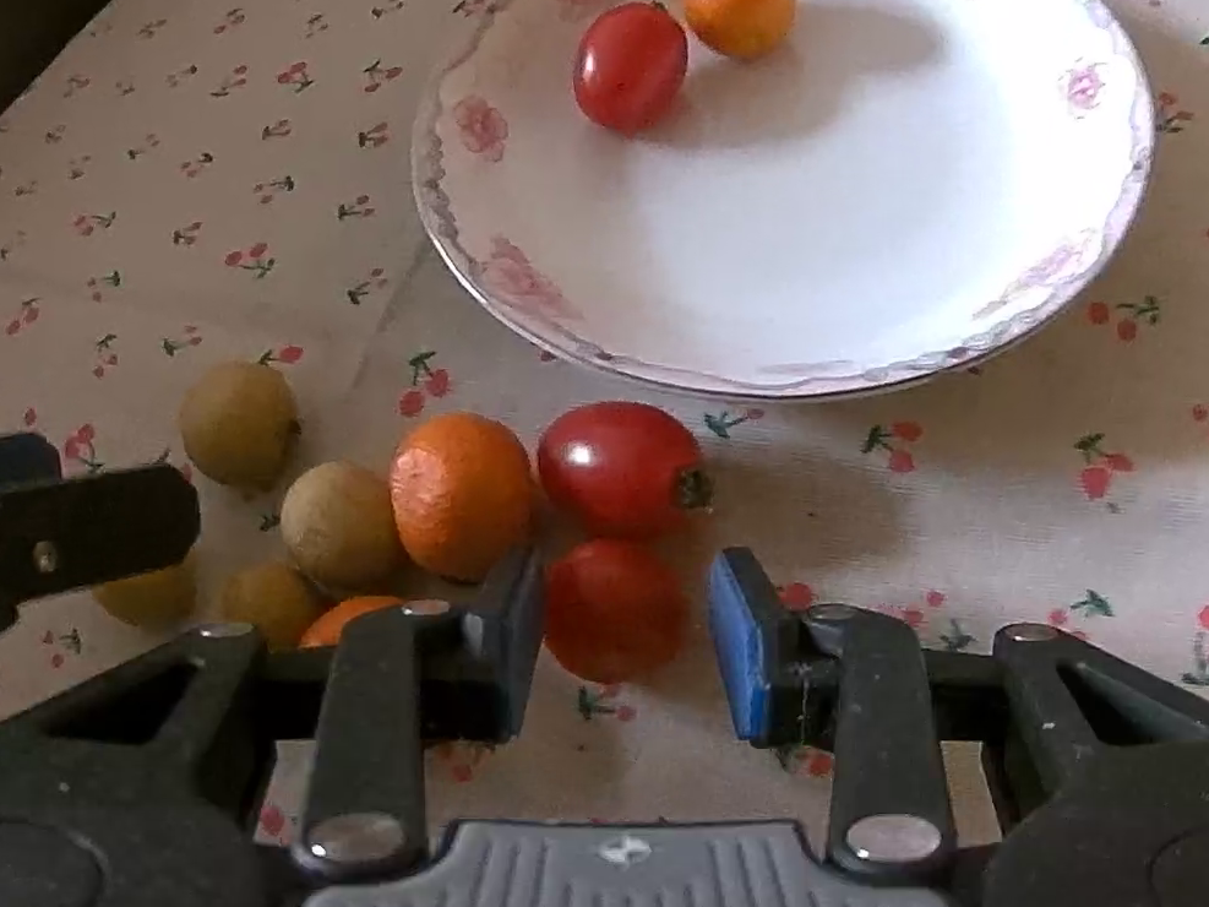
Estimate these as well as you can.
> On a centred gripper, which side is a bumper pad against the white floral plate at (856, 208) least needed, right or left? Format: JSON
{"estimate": "left"}
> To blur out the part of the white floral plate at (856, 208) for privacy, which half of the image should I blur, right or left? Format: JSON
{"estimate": "right"}
